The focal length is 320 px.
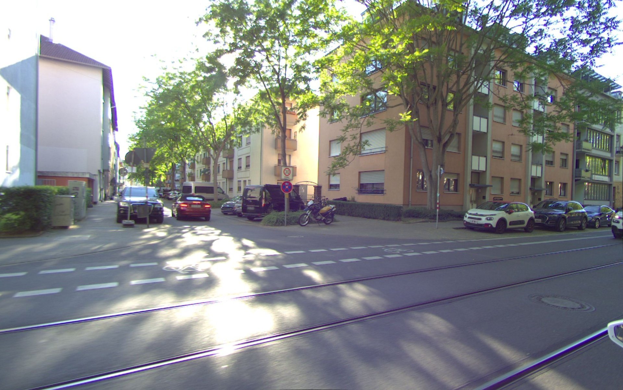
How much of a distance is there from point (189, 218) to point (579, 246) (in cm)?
1695

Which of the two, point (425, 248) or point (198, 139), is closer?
point (425, 248)

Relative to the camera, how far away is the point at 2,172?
15.3m

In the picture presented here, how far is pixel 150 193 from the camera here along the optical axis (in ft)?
41.6

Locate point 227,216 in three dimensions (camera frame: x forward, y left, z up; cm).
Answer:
(2099, 567, -122)

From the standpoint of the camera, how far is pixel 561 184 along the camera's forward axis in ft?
109

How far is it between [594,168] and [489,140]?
877 inches

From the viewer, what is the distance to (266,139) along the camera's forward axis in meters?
34.8

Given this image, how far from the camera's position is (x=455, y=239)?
11595 millimetres

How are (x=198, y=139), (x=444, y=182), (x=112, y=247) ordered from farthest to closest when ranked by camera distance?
1. (x=198, y=139)
2. (x=444, y=182)
3. (x=112, y=247)

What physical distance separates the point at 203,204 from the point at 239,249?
9708mm

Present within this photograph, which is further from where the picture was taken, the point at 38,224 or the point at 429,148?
the point at 429,148

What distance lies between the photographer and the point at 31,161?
20.1 m

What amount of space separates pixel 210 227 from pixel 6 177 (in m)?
11.2

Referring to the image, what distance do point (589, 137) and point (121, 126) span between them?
5784 cm

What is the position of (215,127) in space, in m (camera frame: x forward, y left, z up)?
(32.47, 9.94, 6.77)

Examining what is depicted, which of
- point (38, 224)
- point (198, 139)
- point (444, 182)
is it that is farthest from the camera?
point (198, 139)

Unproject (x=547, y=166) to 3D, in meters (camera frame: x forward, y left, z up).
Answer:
(31.13, -22.73, 2.86)

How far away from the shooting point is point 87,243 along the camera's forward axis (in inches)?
336

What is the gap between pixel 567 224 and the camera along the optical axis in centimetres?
1950

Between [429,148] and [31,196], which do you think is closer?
[31,196]

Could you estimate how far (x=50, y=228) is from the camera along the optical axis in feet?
35.5

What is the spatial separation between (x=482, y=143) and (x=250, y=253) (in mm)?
23670
